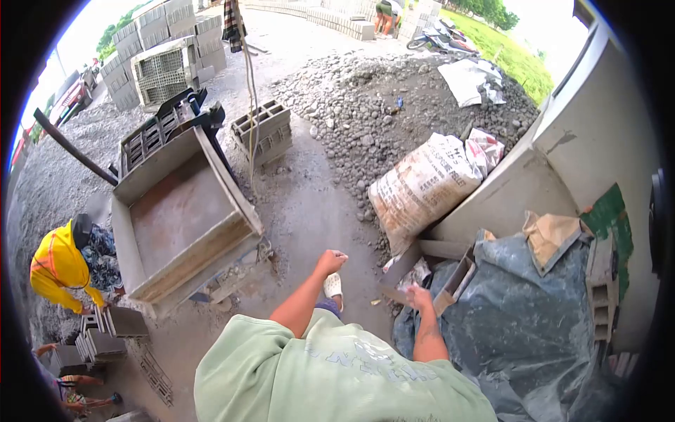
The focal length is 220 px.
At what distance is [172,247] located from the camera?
1.883ft

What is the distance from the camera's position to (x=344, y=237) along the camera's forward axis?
4.953 feet

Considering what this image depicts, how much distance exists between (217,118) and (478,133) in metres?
1.638

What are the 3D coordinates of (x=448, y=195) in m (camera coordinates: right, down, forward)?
(0.643, -0.158, 1.112)

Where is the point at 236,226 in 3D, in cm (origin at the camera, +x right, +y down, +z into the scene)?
(-26.3, 0.7, 53.0)

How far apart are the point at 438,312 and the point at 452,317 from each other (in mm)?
137

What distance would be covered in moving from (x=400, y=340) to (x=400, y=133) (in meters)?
1.563

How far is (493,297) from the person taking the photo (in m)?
0.677

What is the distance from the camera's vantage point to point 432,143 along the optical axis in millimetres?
1176

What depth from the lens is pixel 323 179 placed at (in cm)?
167.4

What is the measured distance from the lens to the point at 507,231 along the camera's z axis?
79.8 cm

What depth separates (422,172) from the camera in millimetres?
1150

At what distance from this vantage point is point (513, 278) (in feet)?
2.077

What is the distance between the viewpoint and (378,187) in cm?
135.0

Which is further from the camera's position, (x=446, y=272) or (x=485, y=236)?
(x=446, y=272)

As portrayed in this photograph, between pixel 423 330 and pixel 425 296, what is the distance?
154mm

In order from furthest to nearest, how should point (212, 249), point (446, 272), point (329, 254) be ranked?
point (446, 272) > point (329, 254) > point (212, 249)

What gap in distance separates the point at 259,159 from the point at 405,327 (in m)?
1.591

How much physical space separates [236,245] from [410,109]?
1.634 meters

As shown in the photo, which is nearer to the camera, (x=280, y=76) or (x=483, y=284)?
(x=483, y=284)

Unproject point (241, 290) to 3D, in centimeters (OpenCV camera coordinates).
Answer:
(-62.2, 43.8, 127.1)

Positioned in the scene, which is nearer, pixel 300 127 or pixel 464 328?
pixel 464 328

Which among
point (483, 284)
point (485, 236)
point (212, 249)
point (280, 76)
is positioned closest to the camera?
point (212, 249)
